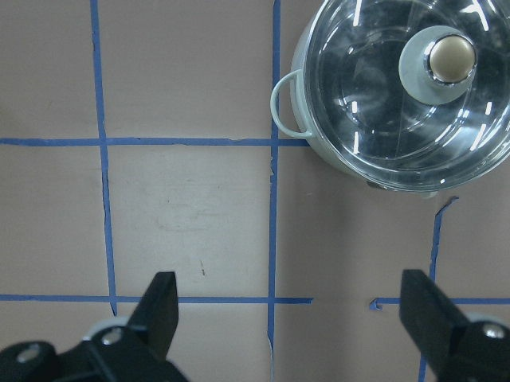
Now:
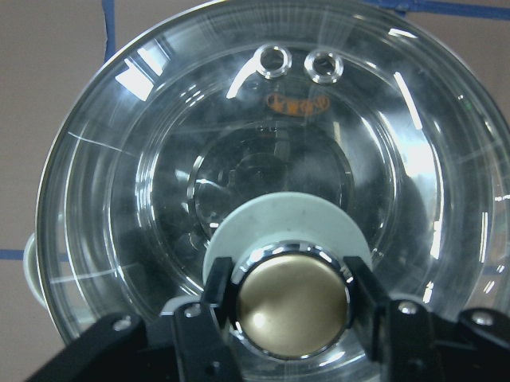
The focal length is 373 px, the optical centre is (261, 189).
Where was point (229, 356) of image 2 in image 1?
on the gripper
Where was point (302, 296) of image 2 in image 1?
[457, 64]
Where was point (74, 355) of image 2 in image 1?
on the gripper
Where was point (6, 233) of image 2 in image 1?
[205, 126]
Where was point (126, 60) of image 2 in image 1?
out of view
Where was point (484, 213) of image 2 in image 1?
out of view
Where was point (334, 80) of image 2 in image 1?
out of view
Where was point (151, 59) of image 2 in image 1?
out of view
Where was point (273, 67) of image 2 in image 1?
out of view
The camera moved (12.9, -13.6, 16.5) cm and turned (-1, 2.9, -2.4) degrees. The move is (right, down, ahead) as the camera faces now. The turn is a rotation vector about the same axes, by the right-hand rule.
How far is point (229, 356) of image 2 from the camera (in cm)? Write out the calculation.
Match in image 1: it moves with the camera, so can't triangulate
Depth: about 8.2 cm
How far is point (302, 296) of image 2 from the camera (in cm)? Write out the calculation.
Match in image 1: (457, 64)
Lens distortion: small
Without the rotation = (457, 64) rotated by (1, -2.9, 2.4) degrees = (440, 68)
Parallax in y = 68 - 296 = -228 px
Pixels from centre = 68 - 189 = -121 px
Depth = (focal length * move down - pixels from centre * move ahead) / parallax = (373 * (-13.6) - (-121) * 16.5) / (-228) = (-5072.8 - (-1996.5)) / (-228) = -3076.3 / (-228) = 13.5 cm
